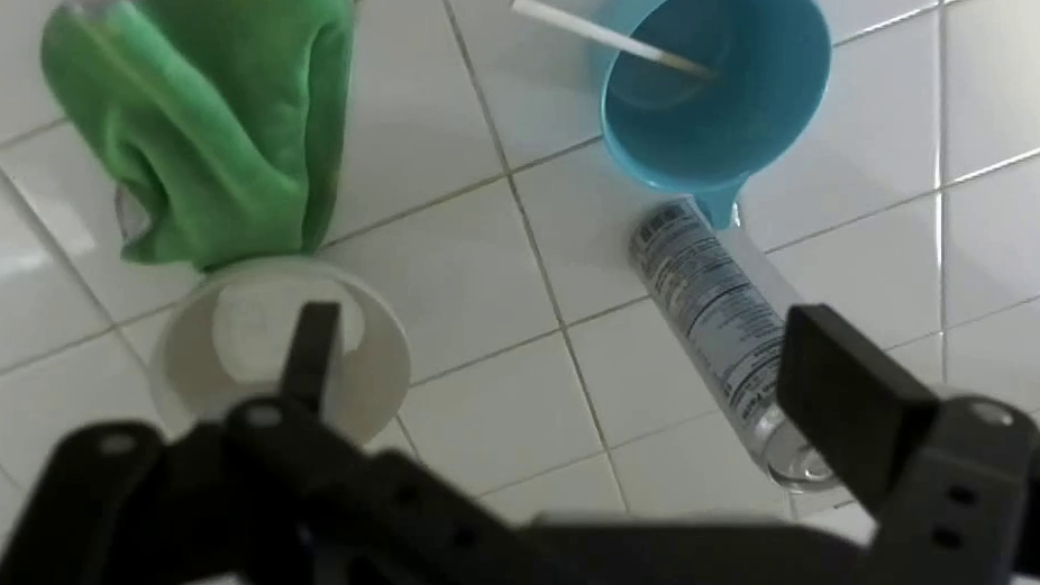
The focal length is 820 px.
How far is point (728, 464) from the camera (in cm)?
55.5
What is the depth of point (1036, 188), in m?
0.463
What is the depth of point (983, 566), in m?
0.080
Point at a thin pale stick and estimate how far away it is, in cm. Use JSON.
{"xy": [607, 37], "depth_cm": 34.3}
